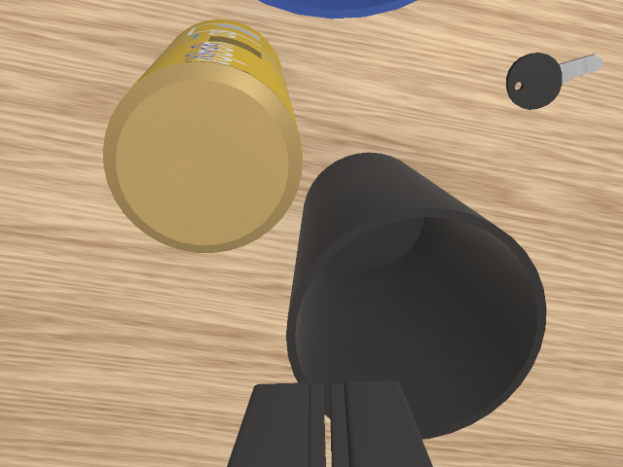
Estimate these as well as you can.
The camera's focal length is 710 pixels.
straight-line distance the cup at (411, 295) to the spot at (459, 374) (millimeters): 59
the key at (544, 78) → the can at (206, 141) length (millimeters): 193
true distance the spot at (421, 400) to the spot at (150, 79) (millimeters): 153
range to the cup at (411, 295) (millimeters): 319
farther from camera (the spot at (150, 79) vs the key at (544, 78)): key at (544, 78)
real distance the spot at (25, 419) to the spot at (498, 364) (millimeters): 246
further back: the can at (206, 141) or the spot at (498, 364): spot at (498, 364)
spatial distance the spot at (502, 167) to the spot at (188, 401) (millimeters): 197
